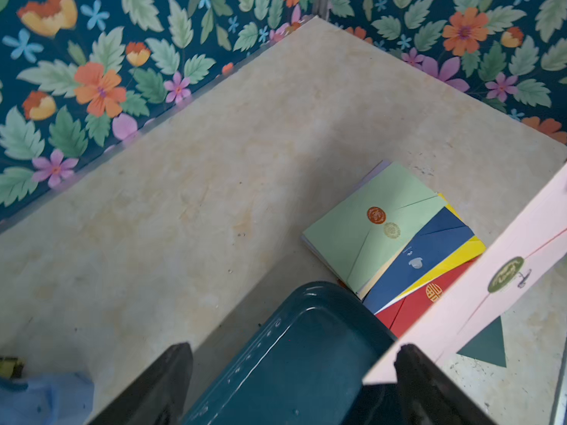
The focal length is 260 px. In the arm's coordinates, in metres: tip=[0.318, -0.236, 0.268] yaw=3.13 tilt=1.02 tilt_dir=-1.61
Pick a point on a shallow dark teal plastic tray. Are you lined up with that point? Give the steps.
Shallow dark teal plastic tray: at (300, 377)
Going straight down, the gripper lands at: (289, 372)
Offset right in the picture ≈ 0.012 m
Offset up in the picture ≈ -0.005 m
Picture right, in the arm's axes = (cos(yaw), sin(yaw)) = (cos(3.13), sin(3.13)) = (-1.000, 0.012)
Picture up, in the arm's axes = (-sin(yaw), cos(yaw)) = (-0.012, -1.000)
Move = offset right × picture right + offset up × picture up = 0.012 × (-1.000, 0.012) + (-0.005) × (-0.012, -1.000) = (-0.012, 0.005) m
New position = tip + move = (0.318, -0.236) + (-0.012, 0.005) = (0.306, -0.231) m
Length of the move = √((-0.012)² + 0.005²) = 0.013 m
Lined up (within 0.02 m)? 0.013 < 0.02, so yes
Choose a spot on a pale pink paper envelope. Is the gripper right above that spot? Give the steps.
Pale pink paper envelope: at (518, 259)
Going straight down, the gripper lands at: (289, 372)
Offset right in the picture ≈ 0.145 m
Offset up in the picture ≈ 0.056 m
Picture right, in the arm's axes = (cos(yaw), sin(yaw)) = (cos(3.13), sin(3.13)) = (-1.000, 0.012)
Picture up, in the arm's axes = (-sin(yaw), cos(yaw)) = (-0.012, -1.000)
Move = offset right × picture right + offset up × picture up = 0.145 × (-1.000, 0.012) + 0.056 × (-0.012, -1.000) = (-0.146, -0.054) m
New position = tip + move = (0.318, -0.236) + (-0.146, -0.054) = (0.172, -0.290) m
Length of the move = √((-0.146)² + (-0.054)²) = 0.156 m
Lined up (within 0.02 m)? 0.156 ≥ 0.02, so no
